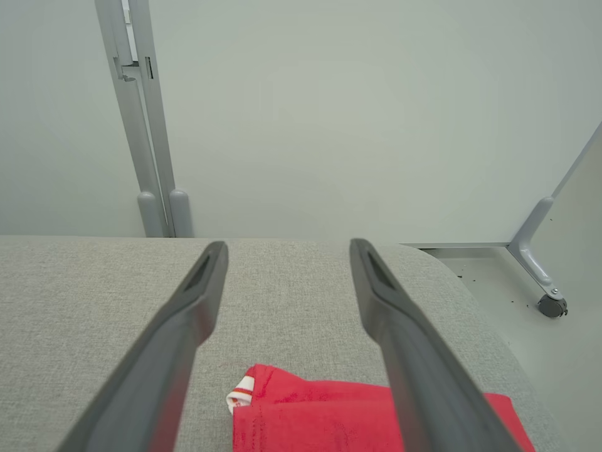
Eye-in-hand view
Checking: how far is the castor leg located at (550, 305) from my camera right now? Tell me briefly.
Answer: From the lens, the castor leg located at (550, 305) is about 0.907 meters away.
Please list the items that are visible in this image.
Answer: Visible are two gripper fingers, a folded red fabric item, a grey speckled tabletop, pale upright panels, metal supports and a dark castor.
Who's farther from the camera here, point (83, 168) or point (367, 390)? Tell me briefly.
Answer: Out of point (83, 168) and point (367, 390), the one further from the camera is point (83, 168).
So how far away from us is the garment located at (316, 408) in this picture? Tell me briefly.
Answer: From the lens, the garment located at (316, 408) is about 0.203 meters away.
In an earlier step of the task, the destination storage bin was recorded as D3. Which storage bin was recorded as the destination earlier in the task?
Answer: Bin D3.
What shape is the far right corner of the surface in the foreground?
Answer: The corner is rounded, forming a smooth curve.
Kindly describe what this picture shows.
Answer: The picture shows a gripper's two fingers above a speckled grey tabletop on which a folded red fabric item with a white-striped edge lies, with pale panels on metal supports behind.
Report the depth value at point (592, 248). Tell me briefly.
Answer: From where the picture was taken, point (592, 248) is about 1.060 meters away.
